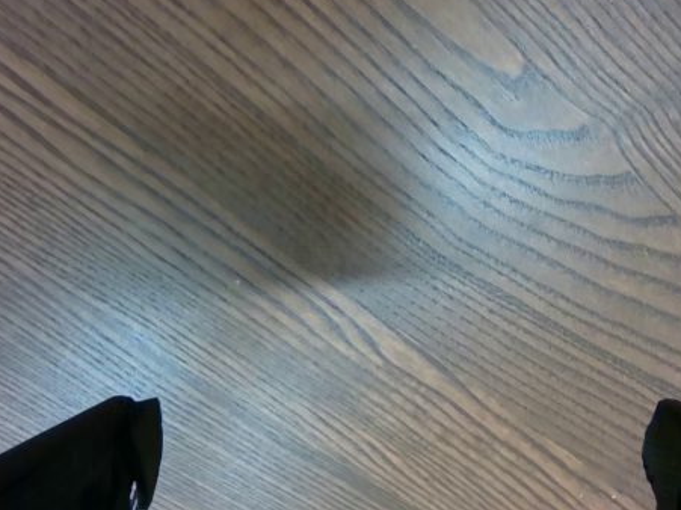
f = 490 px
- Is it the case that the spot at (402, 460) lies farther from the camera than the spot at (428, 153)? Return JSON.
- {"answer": true}
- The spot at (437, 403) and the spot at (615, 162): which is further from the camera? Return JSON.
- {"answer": "spot at (437, 403)"}
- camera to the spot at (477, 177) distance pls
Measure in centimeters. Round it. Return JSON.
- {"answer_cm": 21}
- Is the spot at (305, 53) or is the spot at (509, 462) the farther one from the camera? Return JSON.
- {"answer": "spot at (509, 462)"}
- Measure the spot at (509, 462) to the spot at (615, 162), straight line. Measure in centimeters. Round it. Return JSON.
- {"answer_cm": 16}
